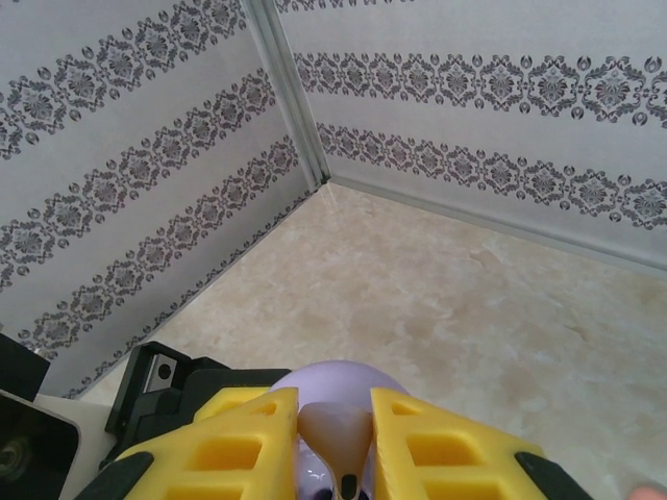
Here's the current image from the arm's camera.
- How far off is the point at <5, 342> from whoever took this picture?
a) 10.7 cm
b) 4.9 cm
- a
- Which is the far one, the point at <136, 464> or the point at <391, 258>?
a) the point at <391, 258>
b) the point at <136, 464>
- a
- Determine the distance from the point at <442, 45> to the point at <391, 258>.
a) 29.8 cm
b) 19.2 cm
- a
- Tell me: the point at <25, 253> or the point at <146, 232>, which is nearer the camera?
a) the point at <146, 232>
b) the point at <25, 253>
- b
